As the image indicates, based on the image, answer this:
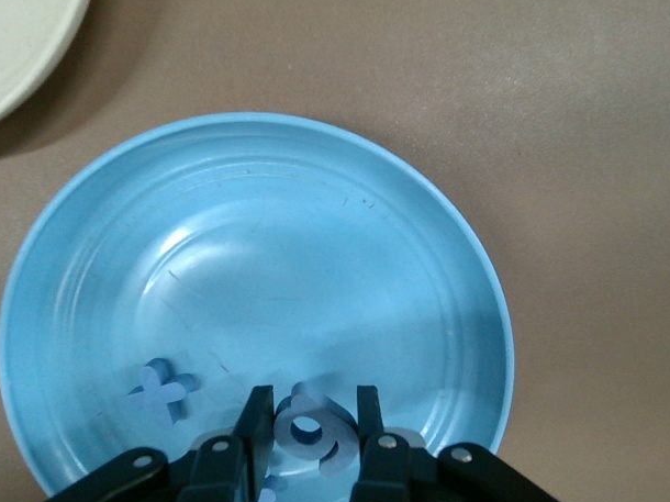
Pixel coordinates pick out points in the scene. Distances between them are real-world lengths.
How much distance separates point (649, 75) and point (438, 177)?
94 millimetres

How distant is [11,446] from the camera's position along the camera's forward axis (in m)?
0.202

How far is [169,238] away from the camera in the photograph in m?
0.177

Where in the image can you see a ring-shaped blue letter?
(306, 431)

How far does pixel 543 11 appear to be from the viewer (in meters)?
0.167

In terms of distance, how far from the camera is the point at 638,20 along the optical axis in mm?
166

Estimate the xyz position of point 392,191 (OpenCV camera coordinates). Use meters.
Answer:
(0.022, -0.023, 0.163)

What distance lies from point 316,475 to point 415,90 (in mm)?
174

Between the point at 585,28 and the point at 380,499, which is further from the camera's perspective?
the point at 585,28

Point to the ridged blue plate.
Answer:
[317, 242]

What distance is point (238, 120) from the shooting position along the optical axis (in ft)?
0.487

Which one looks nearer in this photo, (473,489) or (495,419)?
(473,489)

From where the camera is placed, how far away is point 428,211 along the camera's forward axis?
160 mm

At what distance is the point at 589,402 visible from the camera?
192 mm

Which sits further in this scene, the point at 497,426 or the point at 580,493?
the point at 580,493

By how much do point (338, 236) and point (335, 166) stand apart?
2.9 cm

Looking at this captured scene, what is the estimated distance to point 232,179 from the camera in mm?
170

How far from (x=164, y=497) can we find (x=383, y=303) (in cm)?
10.6

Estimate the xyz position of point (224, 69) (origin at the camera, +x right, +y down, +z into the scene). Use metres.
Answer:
(-0.045, -0.074, 0.173)
